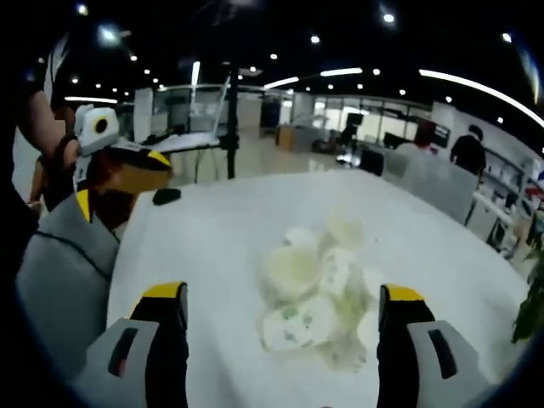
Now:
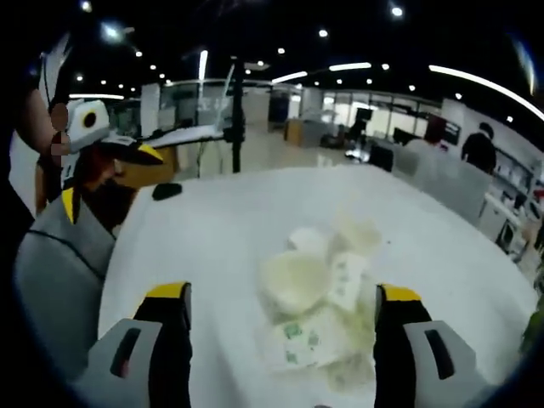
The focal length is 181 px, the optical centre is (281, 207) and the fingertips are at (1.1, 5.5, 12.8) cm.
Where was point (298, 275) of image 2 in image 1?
[294, 266]
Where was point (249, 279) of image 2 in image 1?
[249, 273]
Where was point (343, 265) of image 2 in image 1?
[332, 258]
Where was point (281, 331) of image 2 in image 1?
[280, 314]
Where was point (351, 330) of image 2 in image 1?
[342, 314]
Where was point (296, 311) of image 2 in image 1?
[292, 297]
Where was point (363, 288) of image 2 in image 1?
[350, 277]
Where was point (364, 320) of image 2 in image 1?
[352, 304]
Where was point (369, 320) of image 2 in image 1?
[357, 304]
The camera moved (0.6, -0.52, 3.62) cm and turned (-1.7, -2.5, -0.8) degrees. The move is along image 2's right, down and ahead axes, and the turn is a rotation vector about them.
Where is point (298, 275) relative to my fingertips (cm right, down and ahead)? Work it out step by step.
In image 1: (294, 266)
Lens distortion: too large to triangulate
Depth ~ 18.8 cm
Right of the camera ~ 1.9 cm
Down from the camera ~ 7.5 cm
Offset = (right, down, depth) - fingertips = (1.9, 7.5, 18.8) - (1.1, 5.5, 12.8) = (0.8, 2.0, 6.0) cm
Is that point where the fingertips would close? no
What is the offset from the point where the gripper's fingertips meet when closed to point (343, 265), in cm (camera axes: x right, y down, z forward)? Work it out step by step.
In image 1: (332, 258)
Lens distortion: too large to triangulate
Depth ~ 21.8 cm
Right of the camera ~ 8.2 cm
Down from the camera ~ 7.7 cm
Offset = (right, down, depth) - fingertips = (8.2, 7.7, 21.8) - (1.1, 5.5, 12.8) = (7.1, 2.2, 9.0) cm
Is that point where the fingertips would close? no
